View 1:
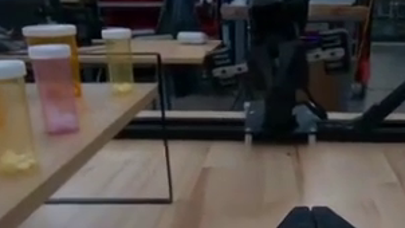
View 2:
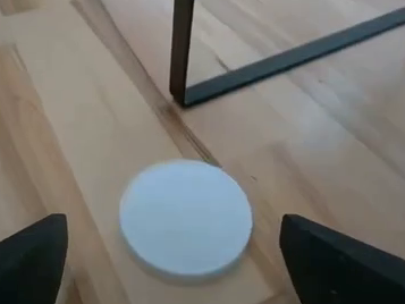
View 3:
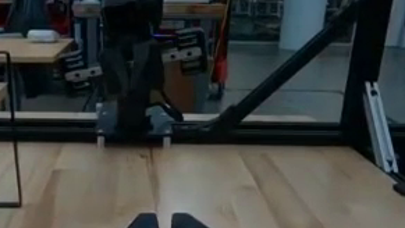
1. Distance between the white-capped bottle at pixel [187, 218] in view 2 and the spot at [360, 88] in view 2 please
around 0.113 m
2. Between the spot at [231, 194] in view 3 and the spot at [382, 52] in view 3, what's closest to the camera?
the spot at [231, 194] in view 3
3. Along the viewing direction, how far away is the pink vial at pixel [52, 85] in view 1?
around 0.331 m
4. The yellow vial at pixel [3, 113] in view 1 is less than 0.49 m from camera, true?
yes
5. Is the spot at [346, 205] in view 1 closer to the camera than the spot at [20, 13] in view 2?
no
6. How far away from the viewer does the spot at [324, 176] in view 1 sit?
around 0.595 m
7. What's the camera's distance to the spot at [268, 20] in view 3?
around 5.364 m
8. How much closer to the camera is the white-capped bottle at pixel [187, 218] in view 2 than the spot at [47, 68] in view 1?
0.199 m
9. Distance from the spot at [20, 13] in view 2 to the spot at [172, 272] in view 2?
around 0.187 m
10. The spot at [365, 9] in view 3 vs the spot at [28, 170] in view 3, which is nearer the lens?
the spot at [28, 170] in view 3
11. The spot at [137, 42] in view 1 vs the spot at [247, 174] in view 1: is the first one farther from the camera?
yes
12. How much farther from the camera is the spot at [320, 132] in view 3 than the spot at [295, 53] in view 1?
0.285 m
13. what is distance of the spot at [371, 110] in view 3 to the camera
around 0.762 m
